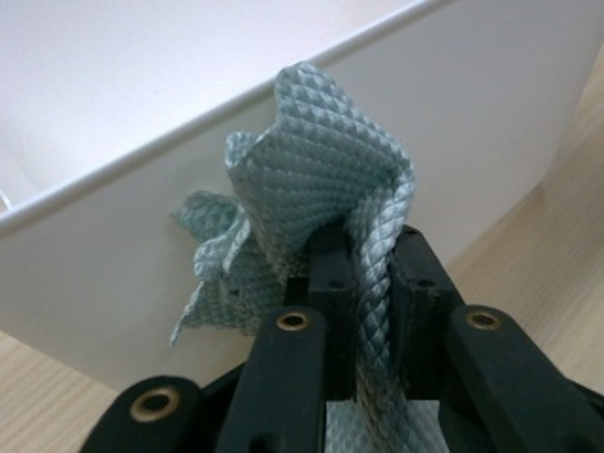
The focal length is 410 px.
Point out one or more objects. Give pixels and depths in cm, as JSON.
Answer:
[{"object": "pale green waffle-weave cloth", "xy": [327, 180], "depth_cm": 9.4}]

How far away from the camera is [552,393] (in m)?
0.051

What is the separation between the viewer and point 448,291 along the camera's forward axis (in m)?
0.074

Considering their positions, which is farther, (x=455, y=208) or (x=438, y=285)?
(x=455, y=208)

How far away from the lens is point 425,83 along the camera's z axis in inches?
4.57

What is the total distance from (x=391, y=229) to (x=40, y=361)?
9.22 inches

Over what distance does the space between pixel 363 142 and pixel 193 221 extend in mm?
42

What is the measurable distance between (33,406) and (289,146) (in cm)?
22.4

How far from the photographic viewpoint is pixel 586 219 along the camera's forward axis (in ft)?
0.693

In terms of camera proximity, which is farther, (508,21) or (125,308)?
(508,21)

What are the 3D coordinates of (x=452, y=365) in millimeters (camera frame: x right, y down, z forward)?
(27, 25, 72)

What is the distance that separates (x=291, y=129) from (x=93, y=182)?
0.039m

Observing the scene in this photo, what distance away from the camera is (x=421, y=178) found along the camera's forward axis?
0.158m

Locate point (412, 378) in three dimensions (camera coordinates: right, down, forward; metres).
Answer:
(0.021, 0.029, 0.078)

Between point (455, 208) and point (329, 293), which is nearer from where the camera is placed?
point (329, 293)

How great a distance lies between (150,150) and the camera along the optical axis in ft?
0.267

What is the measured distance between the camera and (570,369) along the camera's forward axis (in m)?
0.169

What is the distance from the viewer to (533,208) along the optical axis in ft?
0.733
